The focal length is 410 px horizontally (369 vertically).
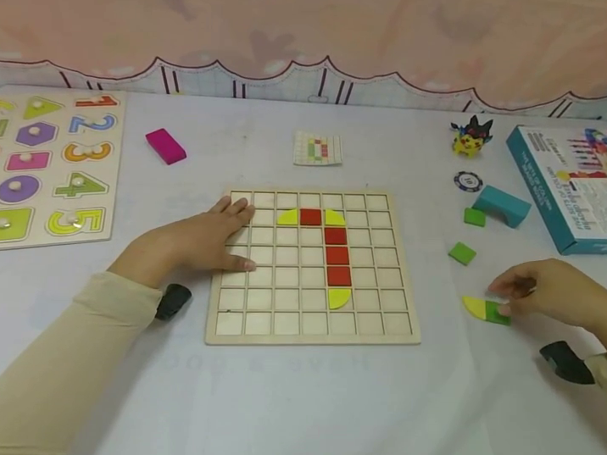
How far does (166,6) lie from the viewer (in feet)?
1.635

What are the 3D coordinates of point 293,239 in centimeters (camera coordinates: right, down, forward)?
(-1.2, 1.6, 49.2)

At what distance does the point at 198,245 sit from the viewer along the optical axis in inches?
15.39

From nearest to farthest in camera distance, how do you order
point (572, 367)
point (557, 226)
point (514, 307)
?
1. point (572, 367)
2. point (514, 307)
3. point (557, 226)

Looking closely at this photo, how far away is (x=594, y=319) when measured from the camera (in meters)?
0.358

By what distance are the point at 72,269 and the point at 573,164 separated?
0.656m

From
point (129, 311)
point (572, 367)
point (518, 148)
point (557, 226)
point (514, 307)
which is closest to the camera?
point (129, 311)

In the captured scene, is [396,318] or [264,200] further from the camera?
[264,200]

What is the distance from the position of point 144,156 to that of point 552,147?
0.574 metres

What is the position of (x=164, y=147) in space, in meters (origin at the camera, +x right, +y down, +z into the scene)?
(-0.189, -0.120, 0.548)

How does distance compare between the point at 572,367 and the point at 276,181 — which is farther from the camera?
the point at 276,181

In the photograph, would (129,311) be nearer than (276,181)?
Yes

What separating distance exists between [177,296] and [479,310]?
329mm

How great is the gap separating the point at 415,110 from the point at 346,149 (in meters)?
0.164

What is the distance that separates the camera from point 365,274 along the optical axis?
469mm

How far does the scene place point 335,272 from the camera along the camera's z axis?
46.9 centimetres

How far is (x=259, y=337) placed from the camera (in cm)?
41.9

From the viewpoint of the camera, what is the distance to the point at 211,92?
24.64 inches

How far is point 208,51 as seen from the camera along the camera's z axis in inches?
22.13

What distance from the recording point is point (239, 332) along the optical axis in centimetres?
42.2

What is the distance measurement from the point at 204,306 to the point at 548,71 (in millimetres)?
601

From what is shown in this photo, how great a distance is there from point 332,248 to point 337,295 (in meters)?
0.064

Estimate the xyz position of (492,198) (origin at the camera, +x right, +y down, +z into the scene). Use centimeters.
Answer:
(24.7, -4.2, 53.1)
